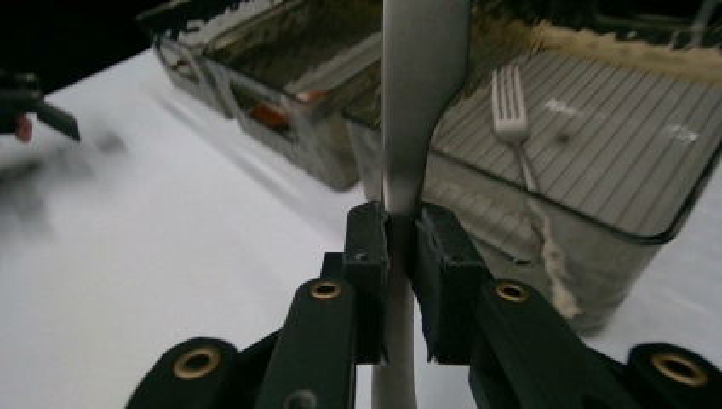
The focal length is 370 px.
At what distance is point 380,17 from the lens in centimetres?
43.9

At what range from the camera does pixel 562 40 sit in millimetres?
334

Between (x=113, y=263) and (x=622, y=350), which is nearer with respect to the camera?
(x=622, y=350)

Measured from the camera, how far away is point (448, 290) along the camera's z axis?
0.07 meters

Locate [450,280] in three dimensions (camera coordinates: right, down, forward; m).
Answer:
(0.017, 0.015, 0.072)

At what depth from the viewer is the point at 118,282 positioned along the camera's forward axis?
25.0cm

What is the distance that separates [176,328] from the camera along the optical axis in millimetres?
217

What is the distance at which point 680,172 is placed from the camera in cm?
22.4

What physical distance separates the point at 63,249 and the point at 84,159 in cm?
13.2

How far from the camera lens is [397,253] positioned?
0.10m

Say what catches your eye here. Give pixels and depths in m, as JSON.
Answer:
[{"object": "fork", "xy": [513, 128], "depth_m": 0.276}, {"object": "knife", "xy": [423, 103], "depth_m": 0.087}]

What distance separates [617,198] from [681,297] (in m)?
0.07

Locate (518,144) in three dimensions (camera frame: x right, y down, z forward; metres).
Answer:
(0.113, -0.043, 0.265)

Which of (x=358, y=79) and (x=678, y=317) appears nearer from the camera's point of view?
(x=678, y=317)

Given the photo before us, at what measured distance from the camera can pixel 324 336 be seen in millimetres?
57

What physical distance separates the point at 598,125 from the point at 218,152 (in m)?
0.31

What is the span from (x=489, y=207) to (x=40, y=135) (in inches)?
20.39
